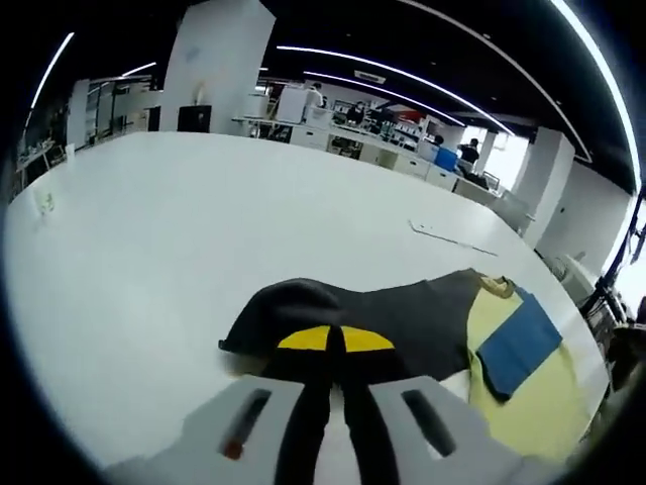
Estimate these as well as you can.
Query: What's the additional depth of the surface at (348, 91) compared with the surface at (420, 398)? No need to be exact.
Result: 529 cm
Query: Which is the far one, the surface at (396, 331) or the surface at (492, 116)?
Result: the surface at (492, 116)
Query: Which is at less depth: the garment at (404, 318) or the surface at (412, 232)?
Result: the garment at (404, 318)
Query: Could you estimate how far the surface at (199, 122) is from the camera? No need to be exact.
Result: 165 cm
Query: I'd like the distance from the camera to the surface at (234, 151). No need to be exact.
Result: 66 cm
